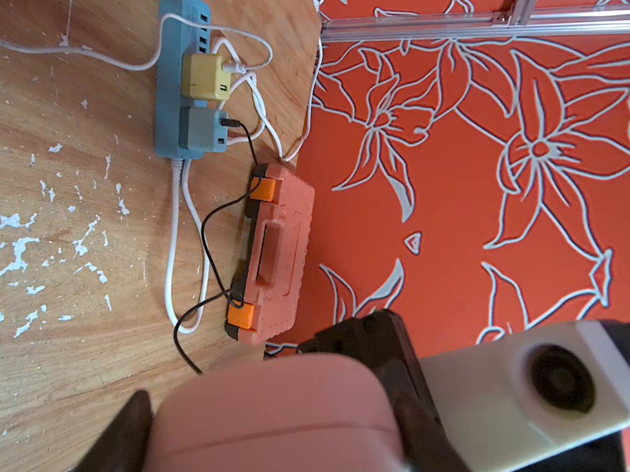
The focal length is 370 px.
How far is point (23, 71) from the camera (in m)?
0.265
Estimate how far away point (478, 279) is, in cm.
70.0
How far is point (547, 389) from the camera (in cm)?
14.8
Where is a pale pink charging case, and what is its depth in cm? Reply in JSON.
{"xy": [276, 455], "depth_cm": 6.7}
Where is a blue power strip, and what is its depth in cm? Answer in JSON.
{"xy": [185, 40], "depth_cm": 37.5}
